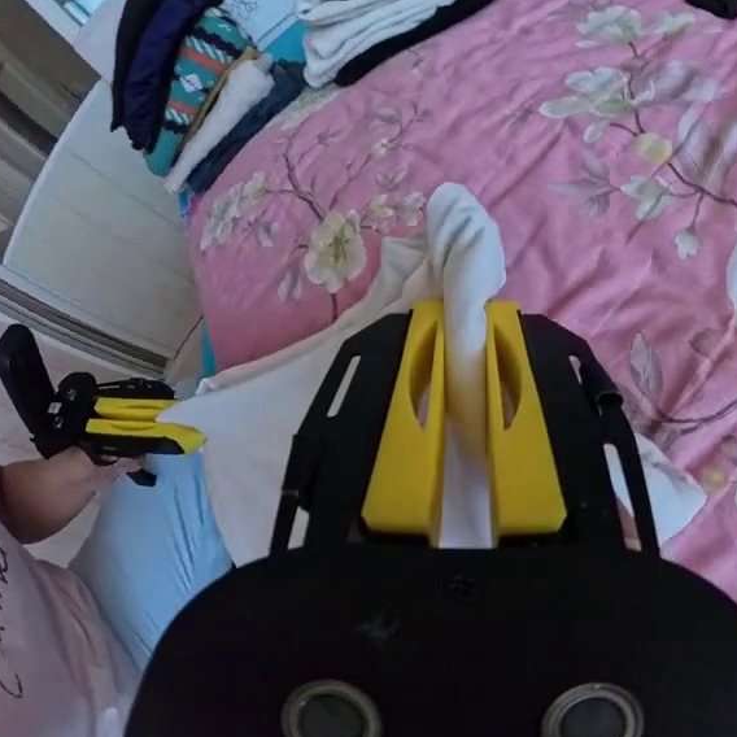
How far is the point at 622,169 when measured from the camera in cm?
21.0

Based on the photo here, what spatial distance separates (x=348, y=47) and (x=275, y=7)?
0.64 m

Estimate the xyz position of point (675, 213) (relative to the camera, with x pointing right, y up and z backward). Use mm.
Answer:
(220, 108, -182)

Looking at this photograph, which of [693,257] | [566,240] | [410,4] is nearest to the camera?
[693,257]

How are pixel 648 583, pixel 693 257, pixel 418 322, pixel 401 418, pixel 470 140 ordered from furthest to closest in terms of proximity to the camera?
1. pixel 470 140
2. pixel 693 257
3. pixel 418 322
4. pixel 401 418
5. pixel 648 583

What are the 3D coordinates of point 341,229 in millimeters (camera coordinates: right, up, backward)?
(-31, 140, -357)

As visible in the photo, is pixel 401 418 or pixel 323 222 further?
pixel 323 222

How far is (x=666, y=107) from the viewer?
0.610 feet

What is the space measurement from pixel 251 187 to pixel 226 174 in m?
0.15

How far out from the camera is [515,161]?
26.5 cm

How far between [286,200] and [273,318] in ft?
0.53

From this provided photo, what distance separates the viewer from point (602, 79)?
22.5 cm

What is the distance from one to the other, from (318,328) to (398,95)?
0.32 m

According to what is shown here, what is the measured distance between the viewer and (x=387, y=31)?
399 millimetres

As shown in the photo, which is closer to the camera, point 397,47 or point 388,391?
point 388,391

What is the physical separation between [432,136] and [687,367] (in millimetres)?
324

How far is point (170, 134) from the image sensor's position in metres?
0.56

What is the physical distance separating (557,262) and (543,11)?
0.40 m

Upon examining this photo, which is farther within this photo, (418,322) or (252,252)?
(252,252)

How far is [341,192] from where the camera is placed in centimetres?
37.5

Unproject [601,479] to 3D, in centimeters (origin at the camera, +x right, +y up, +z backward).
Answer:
(4.3, -2.3, -5.9)

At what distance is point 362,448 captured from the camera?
0.08 metres

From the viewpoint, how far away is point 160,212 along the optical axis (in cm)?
121.8
